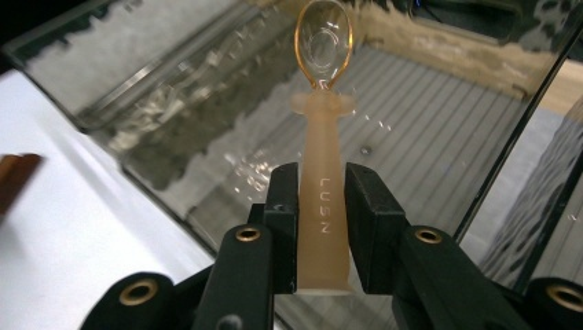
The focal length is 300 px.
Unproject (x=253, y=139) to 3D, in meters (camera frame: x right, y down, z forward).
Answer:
(-0.029, -0.021, 0.238)

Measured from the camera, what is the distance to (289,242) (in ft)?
0.245

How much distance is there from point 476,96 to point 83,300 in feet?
1.077

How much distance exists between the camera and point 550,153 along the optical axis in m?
0.187

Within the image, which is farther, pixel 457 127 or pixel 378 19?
pixel 378 19

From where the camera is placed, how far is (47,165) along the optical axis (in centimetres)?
26.8

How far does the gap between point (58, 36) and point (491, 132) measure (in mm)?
368

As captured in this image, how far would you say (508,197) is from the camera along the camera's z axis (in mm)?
194

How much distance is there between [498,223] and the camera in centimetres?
18.6

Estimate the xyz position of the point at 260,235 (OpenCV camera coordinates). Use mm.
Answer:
(-7, 16, 69)

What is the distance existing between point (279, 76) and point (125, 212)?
0.157 meters

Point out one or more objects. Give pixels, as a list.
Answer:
- spoon (322, 138)

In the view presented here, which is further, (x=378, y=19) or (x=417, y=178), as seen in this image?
(x=378, y=19)

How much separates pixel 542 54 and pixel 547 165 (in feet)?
0.329

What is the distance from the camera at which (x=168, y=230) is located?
215 mm

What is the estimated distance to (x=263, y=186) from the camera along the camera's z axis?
0.736ft

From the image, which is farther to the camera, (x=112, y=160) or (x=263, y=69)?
(x=112, y=160)

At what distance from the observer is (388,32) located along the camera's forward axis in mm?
284
